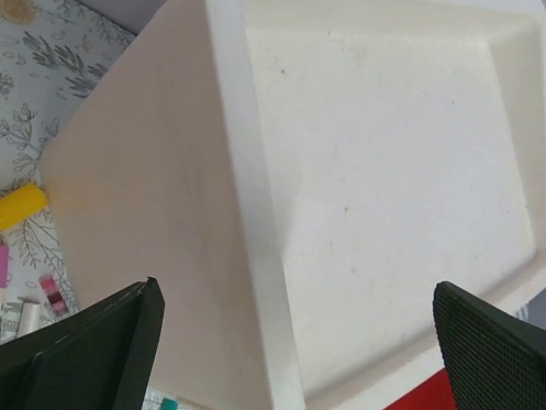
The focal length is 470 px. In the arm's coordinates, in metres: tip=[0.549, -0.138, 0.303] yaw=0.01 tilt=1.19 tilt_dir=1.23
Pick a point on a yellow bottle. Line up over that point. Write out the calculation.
Yellow bottle: at (12, 208)
Spot straight below the gripper: (240, 290)
Offset right in the picture ≈ -0.041 m
Offset up in the picture ≈ 0.065 m
Picture right, in the arm's axes = (cos(yaw), sin(yaw)) = (cos(0.01), sin(0.01)) = (1.000, 0.010)
Picture up, in the arm's axes = (-sin(yaw), cos(yaw)) = (-0.010, 1.000)
Move = offset right * picture right + offset up * picture up = -0.041 * (1.000, 0.010) + 0.065 * (-0.010, 1.000) = (-0.042, 0.065) m
New position = tip + move = (0.549, -0.138) + (-0.042, 0.065) = (0.507, -0.073) m
Distance to move = sqrt((-0.042)^2 + 0.065^2) = 0.077 m
Lined up to begin with (within 0.02 m)? 0.077 >= 0.02, so no
